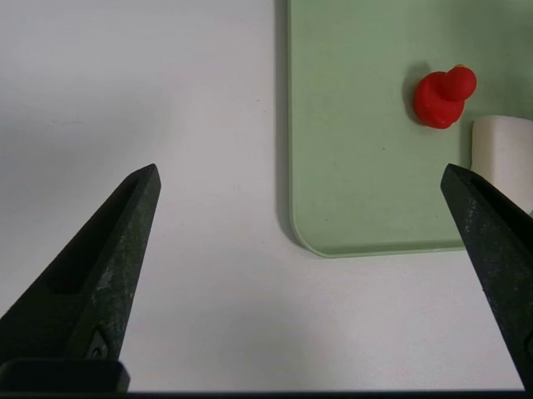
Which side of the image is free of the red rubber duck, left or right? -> left
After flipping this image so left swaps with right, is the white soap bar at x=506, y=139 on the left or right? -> left
